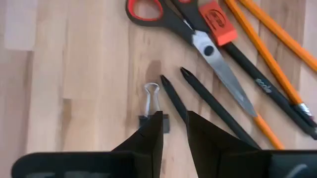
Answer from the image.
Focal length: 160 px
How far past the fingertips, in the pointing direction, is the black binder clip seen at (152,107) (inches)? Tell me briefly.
Approx. 2.6 in.
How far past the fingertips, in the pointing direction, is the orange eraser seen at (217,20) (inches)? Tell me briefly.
Approx. 3.0 in.
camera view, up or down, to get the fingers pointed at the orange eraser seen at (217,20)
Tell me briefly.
Direction: up.
